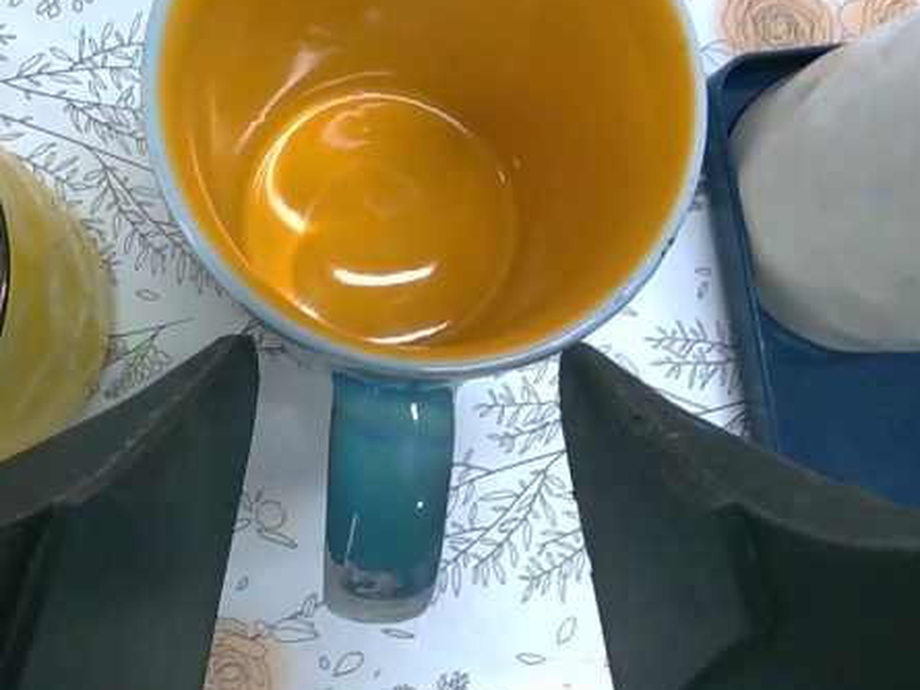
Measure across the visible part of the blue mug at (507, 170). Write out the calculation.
Physical span ≈ 7.5 cm
Edge pixels: (222, 284), (704, 92)
Span in pixels = √((704 − 222)² + (284 − 92)²) = 519 px
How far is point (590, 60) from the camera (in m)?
0.140
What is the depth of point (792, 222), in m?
0.208
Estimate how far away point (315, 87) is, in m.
0.169
